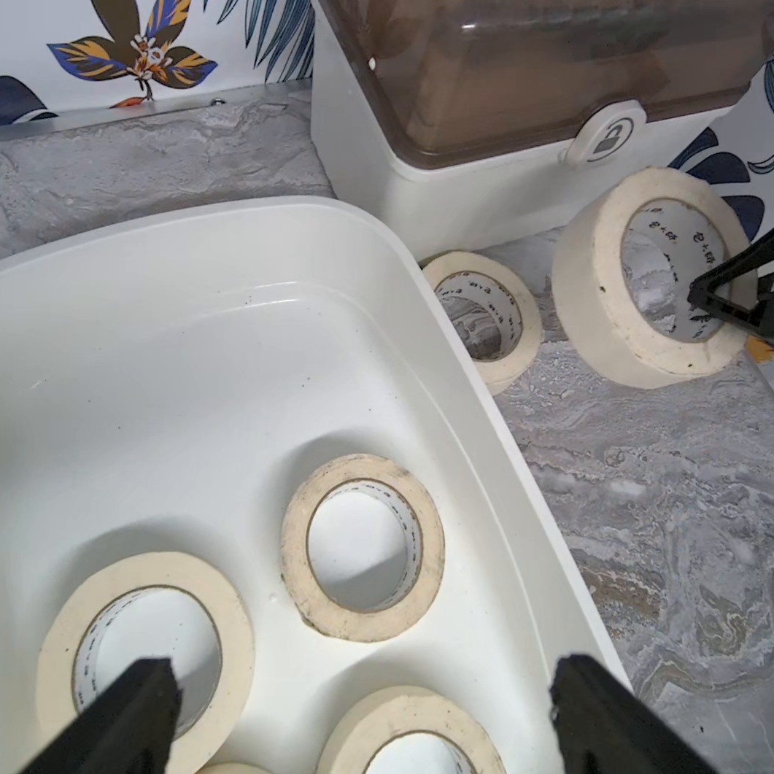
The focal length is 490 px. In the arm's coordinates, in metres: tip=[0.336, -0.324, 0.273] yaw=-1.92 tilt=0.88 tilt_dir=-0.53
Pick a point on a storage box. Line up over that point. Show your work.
Storage box: pixel (129, 227)
Spot straight below the gripper: (285, 645)
Error right in the image ≈ -0.116 m
Error up in the image ≈ 0.229 m
Image right, in the arm's axes = (cos(yaw), sin(yaw)) = (cos(-1.92), sin(-1.92)) = (-0.342, -0.940)
Image up, in the arm's axes = (-sin(yaw), cos(yaw)) = (0.940, -0.342)
Move = error right × image right + error up × image up = -0.116 × (-0.342, -0.940) + 0.229 × (0.940, -0.342) = (0.255, 0.031) m
Target = tip + move = (0.336, -0.324) + (0.255, 0.031) = (0.591, -0.293) m
Length of the move = √(0.255² + 0.031²) = 0.257 m
Lined up before moving (within 0.02 m)? 0.257 ≥ 0.02, so no
